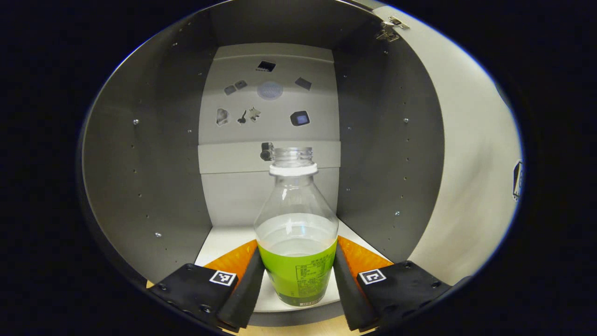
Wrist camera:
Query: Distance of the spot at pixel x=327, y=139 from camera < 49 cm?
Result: yes
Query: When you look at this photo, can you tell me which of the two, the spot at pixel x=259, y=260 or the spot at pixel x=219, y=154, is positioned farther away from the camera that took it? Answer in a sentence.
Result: Between the spot at pixel x=259, y=260 and the spot at pixel x=219, y=154, the one lying at greater depth is the spot at pixel x=219, y=154.
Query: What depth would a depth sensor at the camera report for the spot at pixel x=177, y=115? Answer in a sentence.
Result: Looking through the camera, the spot at pixel x=177, y=115 is about 18.8 cm away.
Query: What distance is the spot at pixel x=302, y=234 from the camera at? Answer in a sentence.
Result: The spot at pixel x=302, y=234 has a depth from the camera of 8.7 cm.
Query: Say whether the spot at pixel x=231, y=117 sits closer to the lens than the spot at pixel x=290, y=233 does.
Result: no
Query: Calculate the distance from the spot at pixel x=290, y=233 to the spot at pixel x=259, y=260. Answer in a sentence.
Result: From the spot at pixel x=290, y=233 to the spot at pixel x=259, y=260 it is 4.7 cm.
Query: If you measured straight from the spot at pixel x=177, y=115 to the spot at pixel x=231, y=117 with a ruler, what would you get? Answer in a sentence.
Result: Measured point to point, the spot at pixel x=177, y=115 and the spot at pixel x=231, y=117 are 13.8 cm apart.
